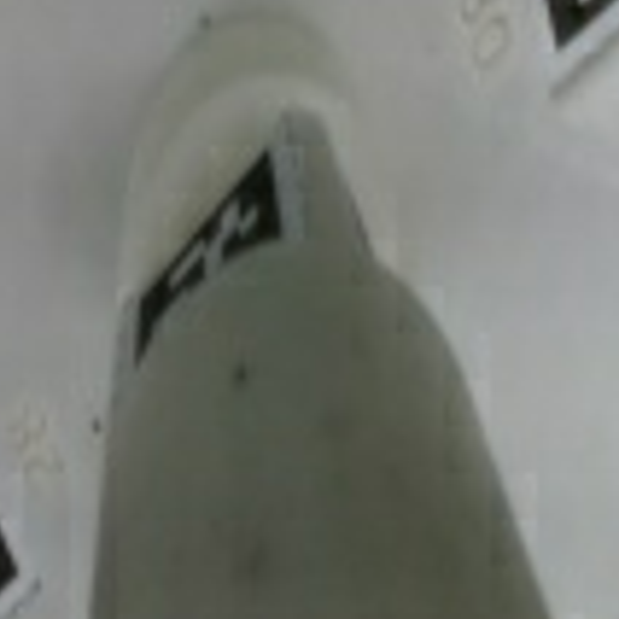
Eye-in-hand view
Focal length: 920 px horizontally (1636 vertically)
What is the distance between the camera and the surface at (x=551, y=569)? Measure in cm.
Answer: roughly 17.6 cm
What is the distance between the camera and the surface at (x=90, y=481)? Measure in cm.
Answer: roughly 15.8 cm
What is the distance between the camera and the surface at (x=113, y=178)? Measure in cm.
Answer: roughly 14.9 cm
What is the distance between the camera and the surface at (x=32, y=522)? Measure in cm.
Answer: roughly 15.8 cm
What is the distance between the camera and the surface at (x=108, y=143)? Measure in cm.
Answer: roughly 14.8 cm
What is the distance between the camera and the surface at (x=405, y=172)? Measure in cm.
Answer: roughly 15.7 cm
